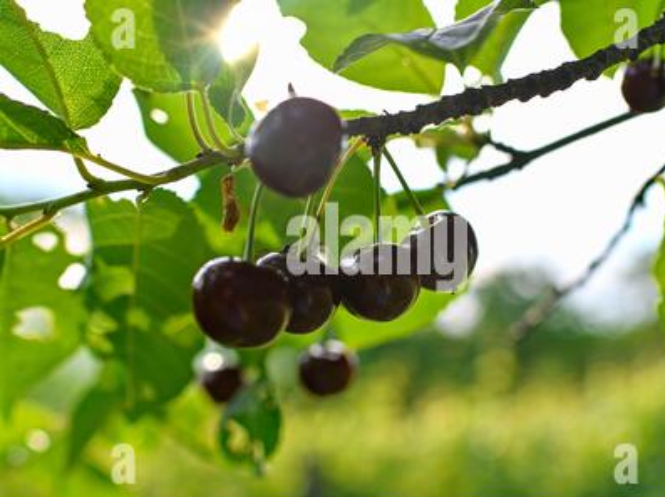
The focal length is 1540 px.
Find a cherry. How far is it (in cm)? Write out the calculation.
Position in the image: (240, 303)
Edges: (193, 283), (287, 322)
Apparent size = sqrt((287 - 193)**2 + (322 - 283)**2) = 102 px
Actual size ~ 2.0 cm
Distance = focal length * actual size / apparent size = 1540 * 2.0 / 102 = 30.2 cm
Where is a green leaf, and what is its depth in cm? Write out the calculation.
Position in the image: (148, 292)
Edges: (141, 203), (156, 407)
Apparent size = sqrt((156 - 141)**2 + (407 - 203)**2) = 205 px
Actual size ~ 5.4 cm
Distance = focal length * actual size / apparent size = 1540 * 5.4 / 205 = 40.6 cm
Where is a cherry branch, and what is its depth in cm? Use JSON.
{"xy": [597, 263], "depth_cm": 43.2}
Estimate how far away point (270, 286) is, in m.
0.306
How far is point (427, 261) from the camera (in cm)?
31.8
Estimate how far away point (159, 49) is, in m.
0.305
